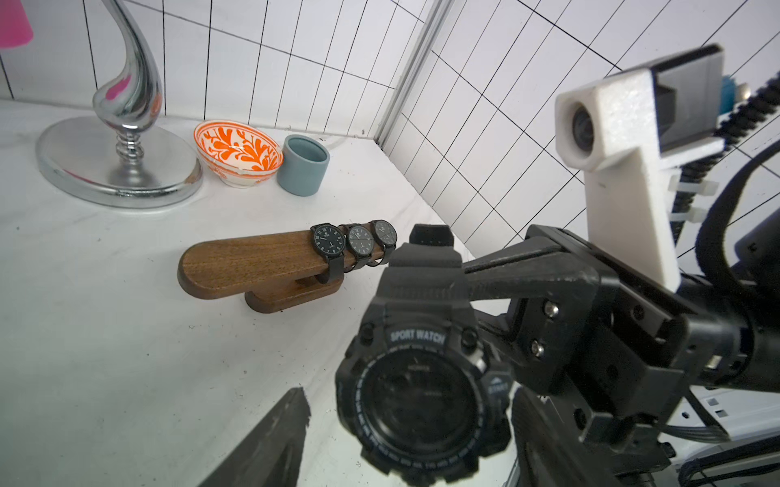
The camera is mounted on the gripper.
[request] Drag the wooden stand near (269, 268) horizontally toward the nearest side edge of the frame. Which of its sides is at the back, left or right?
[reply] right
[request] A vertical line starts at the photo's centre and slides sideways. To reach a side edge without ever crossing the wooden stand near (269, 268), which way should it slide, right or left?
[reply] right
